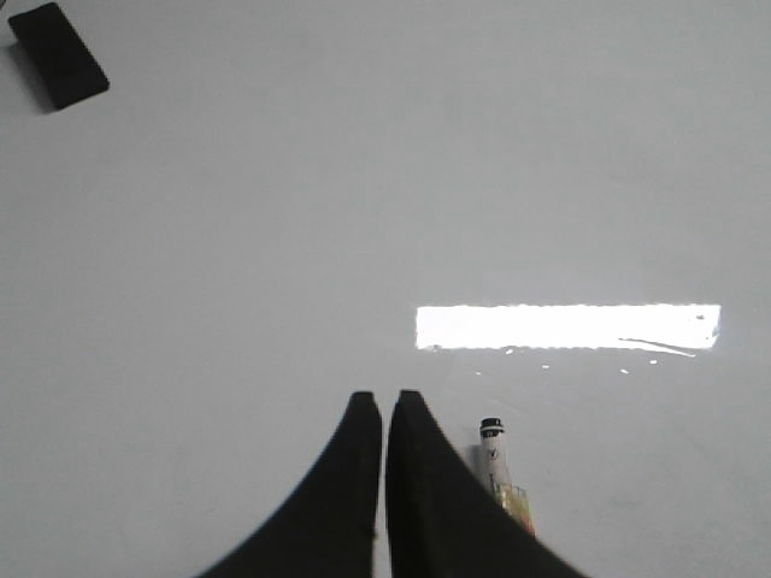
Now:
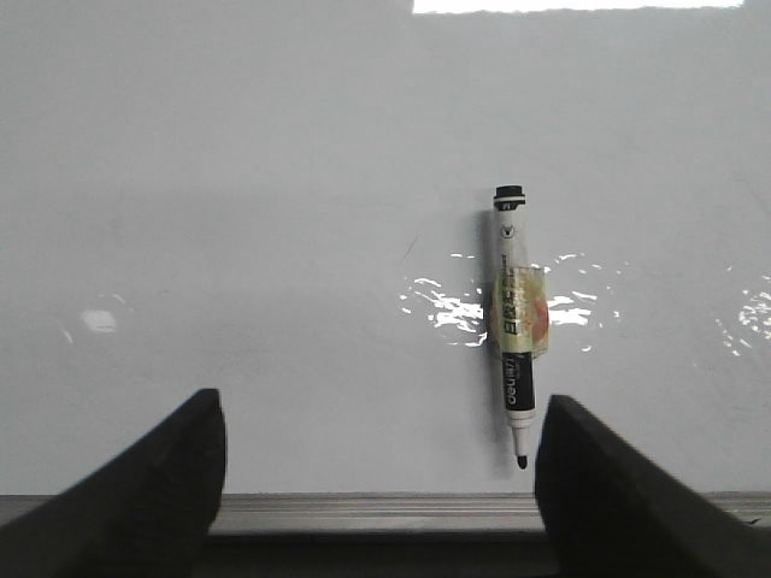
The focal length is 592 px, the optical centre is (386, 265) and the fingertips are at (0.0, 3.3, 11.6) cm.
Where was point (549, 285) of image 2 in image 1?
[532, 506]
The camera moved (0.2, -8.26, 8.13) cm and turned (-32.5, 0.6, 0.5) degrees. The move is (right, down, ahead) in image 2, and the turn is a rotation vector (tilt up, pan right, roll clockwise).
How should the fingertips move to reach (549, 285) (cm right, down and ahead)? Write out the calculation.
In image 1: (532, 506)
Lens distortion: small
With the camera's turn undone = (532, 506) rotated by (32.5, -0.6, -0.5) degrees = (518, 156)
Shift in y = 156 - 285 = -129 px
Pixels from centre = 156 - 265 = -109 px
Depth = (focal length × move down - pixels from centre × move ahead) / shift = (592 × (-8.26) - (-109) × 8.13) / (-129) = (-4889.92 - (-886.17)) / (-129) = -4003.75 / (-129) = 31.0 cm
Right of the camera = (x - centre x) × depth / focal length = (549 - 386) × 31.0 / 592 = 8.5 cm
Down from the camera = (y - centre y) × depth / focal length = (285 - 265) × 31.0 / 592 = 1.0 cm
Offset = (right, down, depth) - fingertips = (8.5, 1.0, 31.0) - (0.0, 3.3, 11.6) = (8.5, -2.3, 19.4) cm
Between the fingers? no
